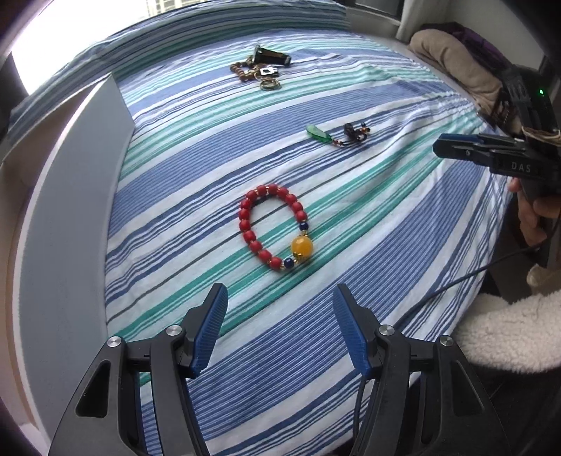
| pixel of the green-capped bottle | Can't see any green-capped bottle |
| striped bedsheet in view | Yes |
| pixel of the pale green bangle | Pale green bangle not visible |
